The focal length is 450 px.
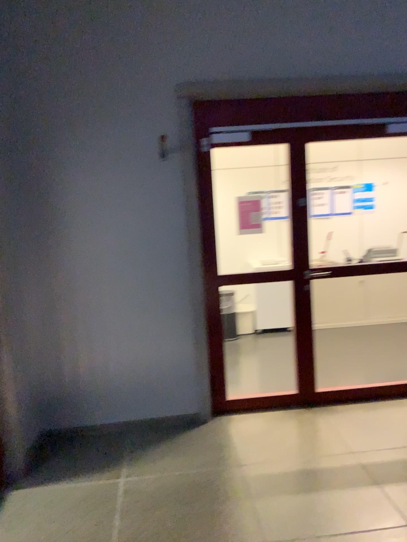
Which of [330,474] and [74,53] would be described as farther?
[74,53]

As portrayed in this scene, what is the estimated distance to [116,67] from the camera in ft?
10.2

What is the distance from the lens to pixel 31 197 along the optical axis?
10.3 ft

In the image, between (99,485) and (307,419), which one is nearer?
(99,485)

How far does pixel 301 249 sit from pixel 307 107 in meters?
1.06

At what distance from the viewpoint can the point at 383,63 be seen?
327cm

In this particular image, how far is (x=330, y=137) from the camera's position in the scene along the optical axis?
3342mm

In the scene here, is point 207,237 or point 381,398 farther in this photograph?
point 381,398

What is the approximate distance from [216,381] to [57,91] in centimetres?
240

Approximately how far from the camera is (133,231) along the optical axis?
10.6 ft

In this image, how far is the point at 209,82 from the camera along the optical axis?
3172mm

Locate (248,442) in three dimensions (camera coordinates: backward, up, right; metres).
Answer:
(-3.07, -1.21, 0.31)

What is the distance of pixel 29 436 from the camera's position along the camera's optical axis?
10.2ft

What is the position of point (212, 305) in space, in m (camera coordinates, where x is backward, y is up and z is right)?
(-3.40, -0.30, 0.07)

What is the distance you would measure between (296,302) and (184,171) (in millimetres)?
1328

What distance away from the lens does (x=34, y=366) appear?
10.7 ft

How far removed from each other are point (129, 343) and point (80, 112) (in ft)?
5.51

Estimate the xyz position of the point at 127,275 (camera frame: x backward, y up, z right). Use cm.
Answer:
(-327, -7, -55)

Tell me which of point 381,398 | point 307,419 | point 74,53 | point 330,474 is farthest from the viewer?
point 381,398

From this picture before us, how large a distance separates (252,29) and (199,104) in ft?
2.04

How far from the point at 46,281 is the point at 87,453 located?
48.1 inches

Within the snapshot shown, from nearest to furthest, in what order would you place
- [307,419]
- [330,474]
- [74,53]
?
[330,474] → [74,53] → [307,419]

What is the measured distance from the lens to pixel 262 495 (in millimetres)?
2486
